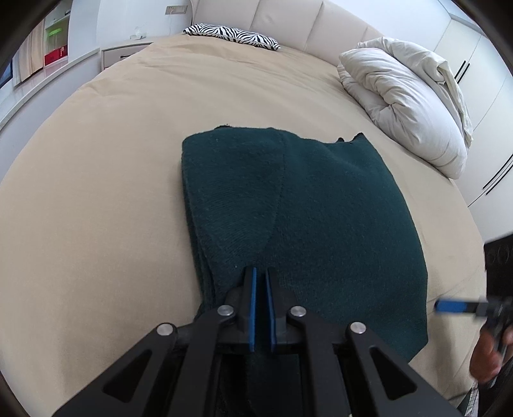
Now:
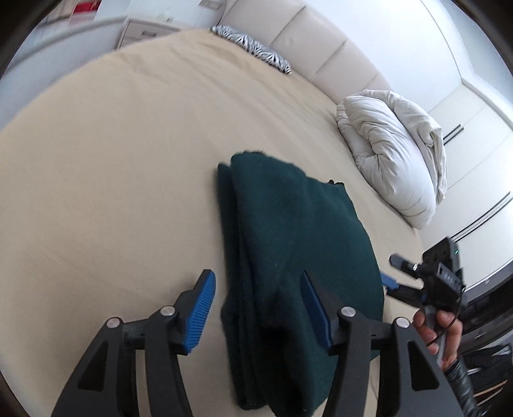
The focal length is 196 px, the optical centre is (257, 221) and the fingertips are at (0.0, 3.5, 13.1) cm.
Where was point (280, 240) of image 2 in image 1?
[247, 232]
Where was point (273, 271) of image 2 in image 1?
[233, 275]
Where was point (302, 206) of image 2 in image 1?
[287, 176]
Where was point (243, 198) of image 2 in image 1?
[191, 189]
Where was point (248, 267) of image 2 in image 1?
[206, 273]
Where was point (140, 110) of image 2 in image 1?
[105, 128]
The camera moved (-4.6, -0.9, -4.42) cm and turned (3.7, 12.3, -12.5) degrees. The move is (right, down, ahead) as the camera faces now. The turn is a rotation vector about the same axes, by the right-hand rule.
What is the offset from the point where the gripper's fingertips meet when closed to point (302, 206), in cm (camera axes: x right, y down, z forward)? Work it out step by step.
Match in image 1: (287, 176)
Lens distortion: small
With the camera's turn undone = (287, 176) rotated by (-3.7, -12.3, 12.5) degrees = (252, 192)
Parallax in x = 252 - 302 = -50 px
Pixels from centre = 252 - 257 = -5 px
Depth = (focal length * move right - pixels from centre * move ahead) / parallax = (196 * (-4.6) - (-5) * (-4.42)) / (-50) = (-901.6 - 22.1) / (-50) = -923.7 / (-50) = 18.5 cm
Right of the camera = (x - centre x) * depth / focal length = (302 - 257) * 18.5 / 196 = 4.2 cm
Down from the camera = (y - centre y) * depth / focal length = (206 - 221) * 18.5 / 196 = -1.4 cm
Offset = (right, down, depth) - fingertips = (4.2, -1.4, 18.5) - (0.0, 3.5, 13.1) = (4.2, -4.9, 5.4) cm
Between the fingers? no
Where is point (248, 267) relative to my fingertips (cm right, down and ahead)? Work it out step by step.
Match in image 1: (206, 273)
Lens distortion: small
With the camera's turn undone = (206, 273) rotated by (-3.7, -12.3, 12.5) degrees = (143, 274)
Parallax in x = 143 - 248 = -105 px
Pixels from centre = 143 - 257 = -114 px
Depth = (focal length * move right - pixels from centre * move ahead) / parallax = (196 * (-4.6) - (-114) * (-4.42)) / (-105) = (-901.6 - 503.88) / (-105) = -1405.48 / (-105) = 13.4 cm
Right of the camera = (x - centre x) * depth / focal length = (248 - 257) * 13.4 / 196 = -0.6 cm
Down from the camera = (y - centre y) * depth / focal length = (267 - 221) * 13.4 / 196 = 3.1 cm
Offset = (right, down, depth) - fingertips = (-0.6, 3.1, 13.4) - (0.0, 3.5, 13.1) = (-0.6, -0.4, 0.3) cm
Between the fingers? yes
